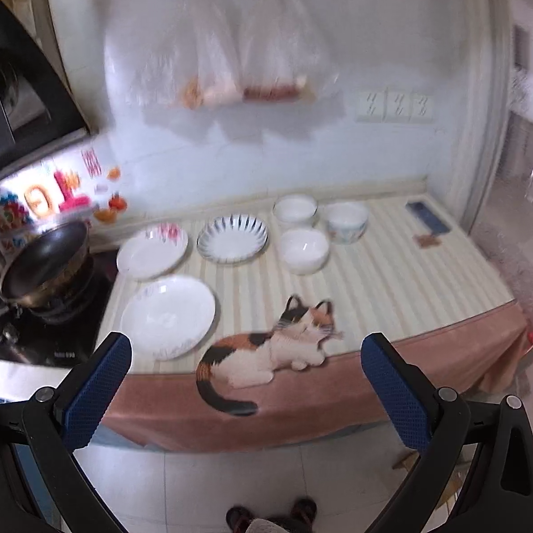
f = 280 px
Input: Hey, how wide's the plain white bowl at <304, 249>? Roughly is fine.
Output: 12 centimeters
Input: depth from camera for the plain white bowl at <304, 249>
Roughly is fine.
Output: 64 centimeters
